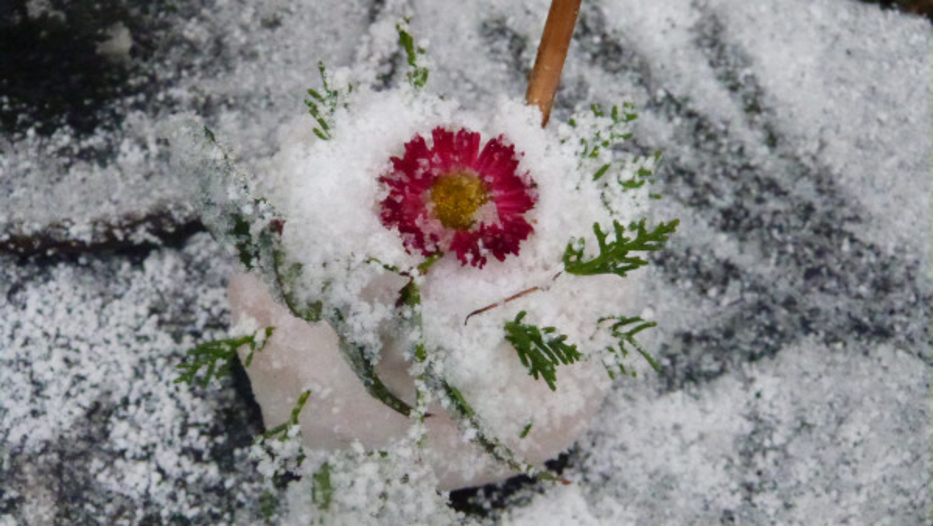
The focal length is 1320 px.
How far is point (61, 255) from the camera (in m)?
0.34
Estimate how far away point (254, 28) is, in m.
0.36
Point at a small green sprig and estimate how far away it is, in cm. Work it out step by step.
Location: (618, 249)
Edge pixels: (565, 266), (675, 229)
Span in the image = √((675 − 565)² + (266 − 229)²) = 116 px
Actual span ≈ 2.4 cm
Distance = focal length × actual span ÷ span in the image = 1320 × 2.4 ÷ 116 = 27.3 cm
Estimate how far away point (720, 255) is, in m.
0.35
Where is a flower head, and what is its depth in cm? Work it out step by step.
Location: (459, 196)
Edge pixels: (380, 178), (529, 223)
Span in the image = √((529 − 380)² + (223 − 178)²) = 156 px
Actual span ≈ 3.2 cm
Distance = focal length × actual span ÷ span in the image = 1320 × 3.2 ÷ 156 = 27.1 cm
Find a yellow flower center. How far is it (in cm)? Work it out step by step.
Location: (457, 198)
Edge pixels: (445, 226), (470, 173)
Span in the image = √((470 − 445)² + (226 − 173)²) = 59 px
Actual span ≈ 1.2 cm
Distance = focal length × actual span ÷ span in the image = 1320 × 1.2 ÷ 59 = 26.8 cm
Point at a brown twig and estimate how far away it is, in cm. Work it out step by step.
Location: (509, 299)
Edge pixels: (464, 319), (562, 273)
Span in the image = √((562 − 464)² + (319 − 273)²) = 108 px
Actual span ≈ 2.2 cm
Distance = focal length × actual span ÷ span in the image = 1320 × 2.2 ÷ 108 = 26.9 cm
